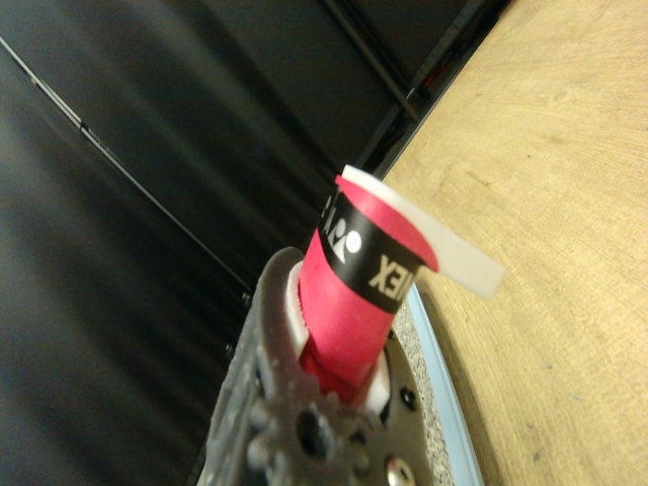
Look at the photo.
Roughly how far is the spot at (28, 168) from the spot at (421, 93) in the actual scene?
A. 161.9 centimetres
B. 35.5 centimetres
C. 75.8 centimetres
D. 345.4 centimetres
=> C. 75.8 centimetres
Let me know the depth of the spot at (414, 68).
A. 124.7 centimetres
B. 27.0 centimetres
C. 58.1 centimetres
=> C. 58.1 centimetres
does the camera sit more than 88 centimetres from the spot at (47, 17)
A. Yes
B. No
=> B. No
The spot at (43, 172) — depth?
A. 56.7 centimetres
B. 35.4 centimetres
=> A. 56.7 centimetres
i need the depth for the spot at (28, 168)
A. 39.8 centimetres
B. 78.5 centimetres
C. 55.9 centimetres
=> C. 55.9 centimetres
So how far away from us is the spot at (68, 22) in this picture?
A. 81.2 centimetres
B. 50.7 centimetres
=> B. 50.7 centimetres
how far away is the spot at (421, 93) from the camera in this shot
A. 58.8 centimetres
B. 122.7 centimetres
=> A. 58.8 centimetres
